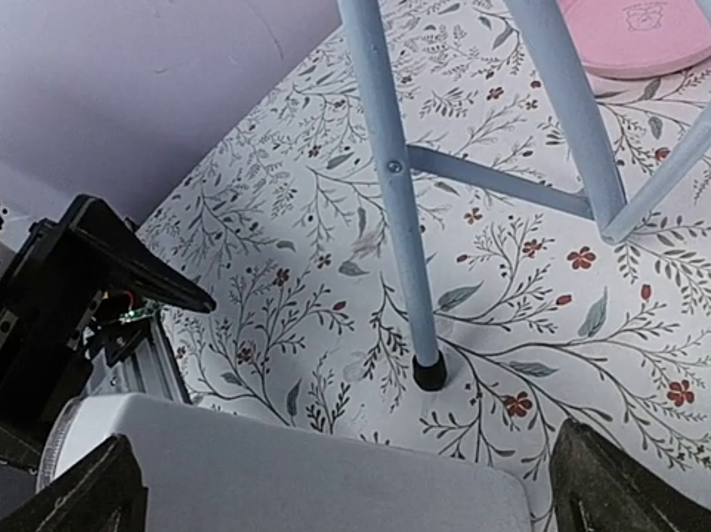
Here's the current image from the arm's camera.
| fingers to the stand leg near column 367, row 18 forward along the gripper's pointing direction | 10.5 centimeters. |
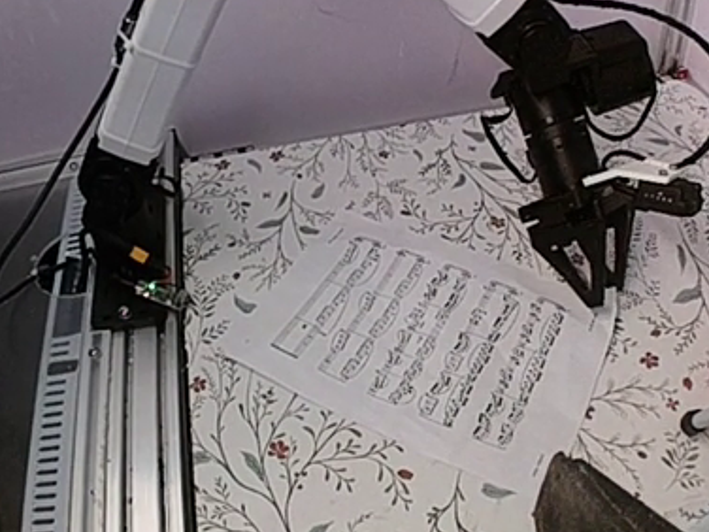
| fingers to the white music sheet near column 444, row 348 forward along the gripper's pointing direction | 33.7 centimeters. |
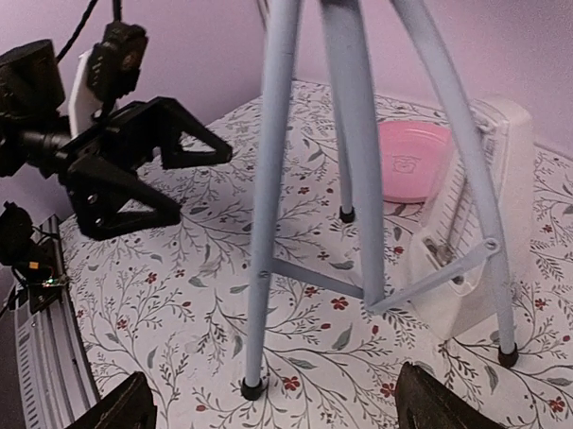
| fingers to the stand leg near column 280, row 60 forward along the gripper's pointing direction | 7.7 centimeters. |
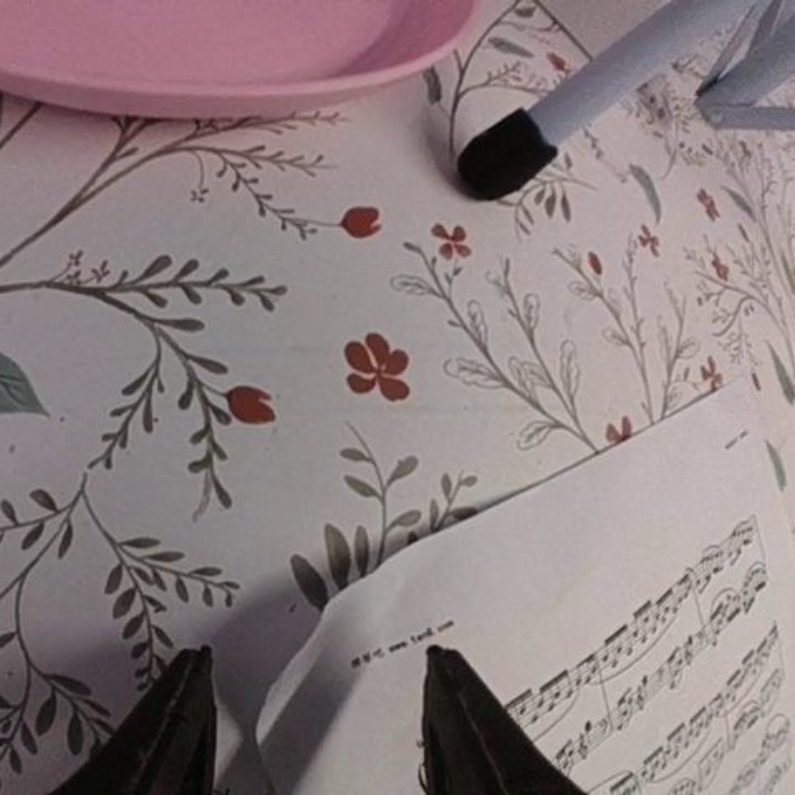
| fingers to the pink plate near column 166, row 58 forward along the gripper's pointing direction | 9.4 centimeters. |
